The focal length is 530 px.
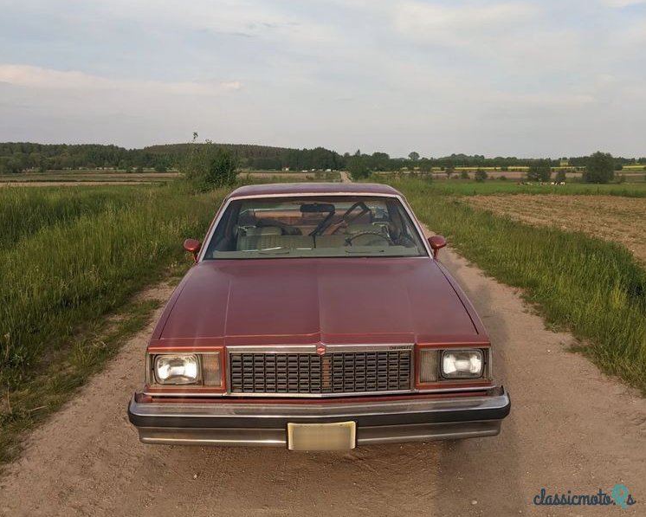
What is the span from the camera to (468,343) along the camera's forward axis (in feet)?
8.67

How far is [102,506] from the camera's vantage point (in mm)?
2644

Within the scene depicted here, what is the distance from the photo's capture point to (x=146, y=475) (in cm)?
293

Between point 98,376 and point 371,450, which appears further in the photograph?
point 98,376

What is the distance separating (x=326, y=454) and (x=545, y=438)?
1.38 meters

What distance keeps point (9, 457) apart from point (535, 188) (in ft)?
213

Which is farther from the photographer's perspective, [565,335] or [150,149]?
[150,149]

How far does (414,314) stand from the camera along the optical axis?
2.78 metres

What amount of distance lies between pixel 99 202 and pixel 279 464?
12.6 m

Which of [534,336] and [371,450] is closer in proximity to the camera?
[371,450]

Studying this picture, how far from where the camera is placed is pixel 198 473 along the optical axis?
9.70 ft

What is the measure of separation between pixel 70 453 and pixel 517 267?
22.9 feet

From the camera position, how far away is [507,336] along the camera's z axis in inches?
212

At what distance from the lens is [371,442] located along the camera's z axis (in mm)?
2542

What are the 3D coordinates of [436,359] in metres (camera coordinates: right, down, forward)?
(0.57, 0.51, 2.64)

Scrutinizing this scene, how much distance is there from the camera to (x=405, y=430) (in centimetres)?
255

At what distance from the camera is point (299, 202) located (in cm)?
417

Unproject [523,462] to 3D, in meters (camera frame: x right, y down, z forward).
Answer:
(1.15, 1.17, 3.02)

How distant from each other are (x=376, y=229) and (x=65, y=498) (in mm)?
2679

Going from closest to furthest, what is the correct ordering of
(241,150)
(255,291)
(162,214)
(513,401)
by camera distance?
(255,291) < (513,401) < (162,214) < (241,150)

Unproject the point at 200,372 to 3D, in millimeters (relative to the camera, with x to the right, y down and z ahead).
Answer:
(-609, 568, 2620)

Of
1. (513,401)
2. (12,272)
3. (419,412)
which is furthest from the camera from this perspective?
(12,272)

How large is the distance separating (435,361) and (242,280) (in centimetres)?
127
